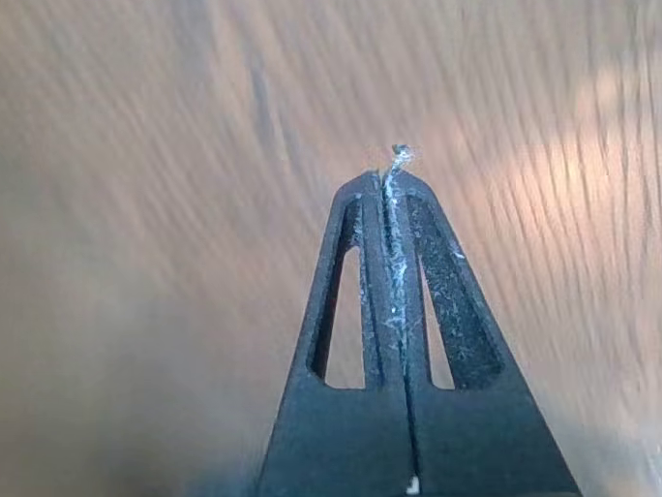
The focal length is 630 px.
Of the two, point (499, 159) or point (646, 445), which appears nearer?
point (499, 159)

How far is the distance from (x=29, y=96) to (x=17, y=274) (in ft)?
0.39

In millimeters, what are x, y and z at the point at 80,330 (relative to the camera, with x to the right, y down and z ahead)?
(-141, 46, 354)

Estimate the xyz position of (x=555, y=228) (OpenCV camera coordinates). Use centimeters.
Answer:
(9.3, -0.9, 25.9)

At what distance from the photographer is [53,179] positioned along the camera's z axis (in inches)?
10.53

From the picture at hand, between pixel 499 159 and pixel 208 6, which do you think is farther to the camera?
pixel 499 159

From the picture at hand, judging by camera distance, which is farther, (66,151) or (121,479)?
(121,479)

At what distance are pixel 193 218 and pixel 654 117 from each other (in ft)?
0.62

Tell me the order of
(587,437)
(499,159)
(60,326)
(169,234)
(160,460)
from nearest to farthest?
(499,159) < (169,234) < (60,326) < (587,437) < (160,460)

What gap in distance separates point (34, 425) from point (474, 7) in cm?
41.8

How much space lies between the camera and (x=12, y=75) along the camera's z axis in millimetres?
228

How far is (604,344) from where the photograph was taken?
31.2 centimetres

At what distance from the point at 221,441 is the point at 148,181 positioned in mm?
240

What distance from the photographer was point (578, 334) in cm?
30.9

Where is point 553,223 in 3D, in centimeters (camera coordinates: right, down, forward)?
(9.1, -1.0, 25.7)

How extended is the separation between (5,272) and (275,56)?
0.653 feet

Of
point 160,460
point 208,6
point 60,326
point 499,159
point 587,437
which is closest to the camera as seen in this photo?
point 208,6

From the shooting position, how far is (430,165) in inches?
9.52

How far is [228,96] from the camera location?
22.7 centimetres

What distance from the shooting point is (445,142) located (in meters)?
0.23

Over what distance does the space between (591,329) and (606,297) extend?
25 mm

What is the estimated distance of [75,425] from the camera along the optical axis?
1.462 feet

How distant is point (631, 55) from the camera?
199 millimetres
